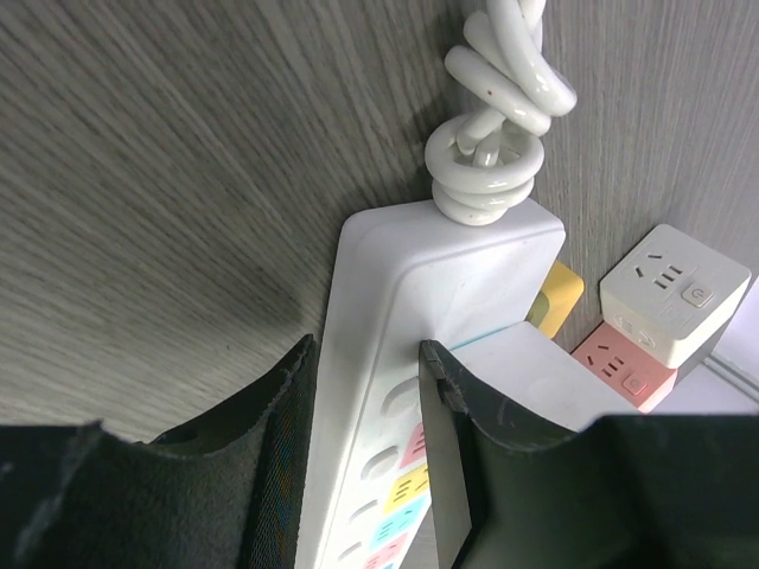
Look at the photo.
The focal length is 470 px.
**how far do I still have to push forward to be even with the white socket strip at (676, 289)
(a) 0.130 m
(b) 0.091 m
(c) 0.064 m**
b

**Relative to where the hand is now, is the white socket strip at (676, 289) left or right?
(a) left
(b) right**
b

